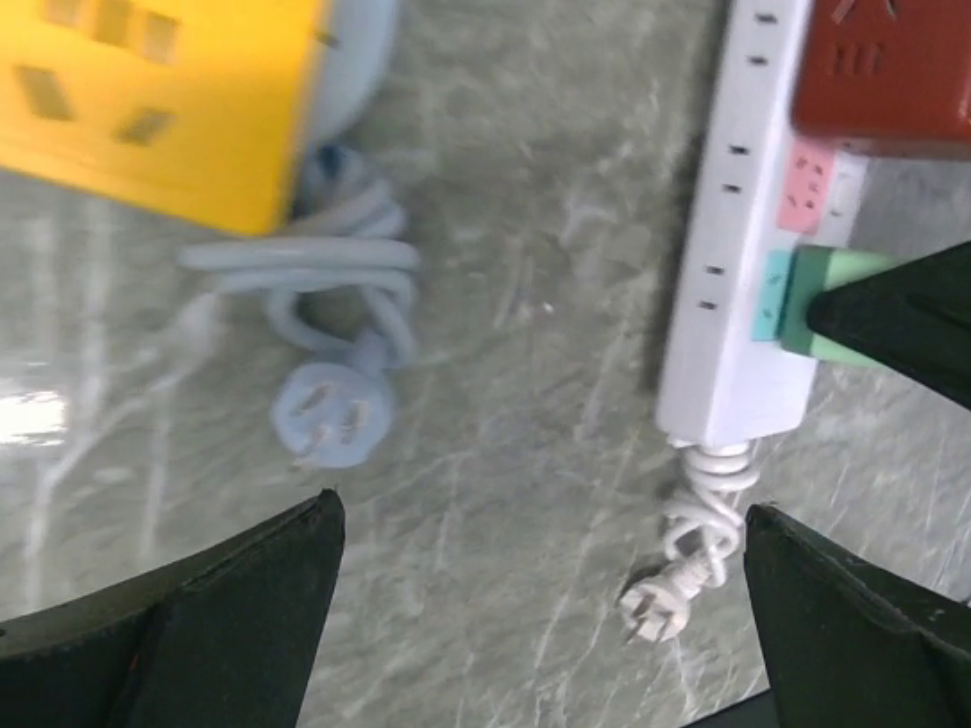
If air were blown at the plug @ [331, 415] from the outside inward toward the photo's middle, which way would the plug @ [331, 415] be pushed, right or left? right
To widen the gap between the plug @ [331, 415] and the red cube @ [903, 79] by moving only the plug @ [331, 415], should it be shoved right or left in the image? left
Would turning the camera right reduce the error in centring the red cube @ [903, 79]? yes
